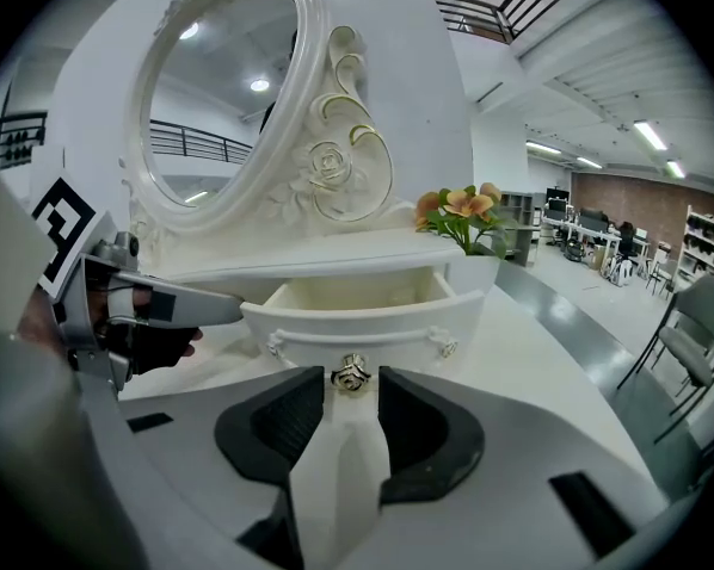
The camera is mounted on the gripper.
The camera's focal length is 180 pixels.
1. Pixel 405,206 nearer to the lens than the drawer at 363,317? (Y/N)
N
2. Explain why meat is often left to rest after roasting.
Resting lets the juices settle back through the meat, so less is lost when it is cut.
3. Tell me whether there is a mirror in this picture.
Yes, there is.
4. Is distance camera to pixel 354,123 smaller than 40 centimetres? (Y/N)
Y
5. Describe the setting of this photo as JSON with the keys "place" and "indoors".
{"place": "large open office or workshop space", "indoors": true}
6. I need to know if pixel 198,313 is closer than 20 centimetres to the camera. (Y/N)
Y
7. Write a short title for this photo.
Gripper at an ornate white vanity
